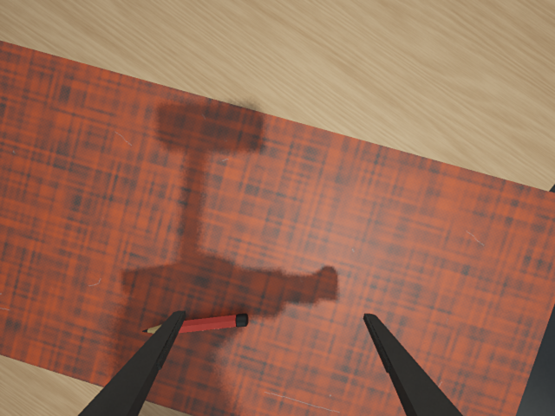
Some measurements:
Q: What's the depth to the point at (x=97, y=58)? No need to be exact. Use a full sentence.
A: From the viewpoint of this photo, the point at (x=97, y=58) is 18 cm away.
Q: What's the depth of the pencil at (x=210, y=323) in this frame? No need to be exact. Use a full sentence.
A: The depth of the pencil at (x=210, y=323) is 17 cm.
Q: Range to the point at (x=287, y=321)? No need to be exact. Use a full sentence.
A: As far as I can tell, the point at (x=287, y=321) is 18 cm from the camera.
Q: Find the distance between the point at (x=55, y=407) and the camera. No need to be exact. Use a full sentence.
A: The distance between the lens and the point at (x=55, y=407) is 19 cm.
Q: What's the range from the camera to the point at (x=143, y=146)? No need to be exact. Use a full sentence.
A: The point at (x=143, y=146) is at a depth of 18 cm.
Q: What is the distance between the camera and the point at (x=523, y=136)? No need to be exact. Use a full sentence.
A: Relative to the camera, the point at (x=523, y=136) sits at a depth of 17 cm.
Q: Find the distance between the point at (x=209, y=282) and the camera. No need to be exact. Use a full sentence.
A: The point at (x=209, y=282) is at a depth of 18 cm.
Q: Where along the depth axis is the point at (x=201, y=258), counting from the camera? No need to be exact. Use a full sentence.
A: Looking through the camera, the point at (x=201, y=258) is about 18 cm away.
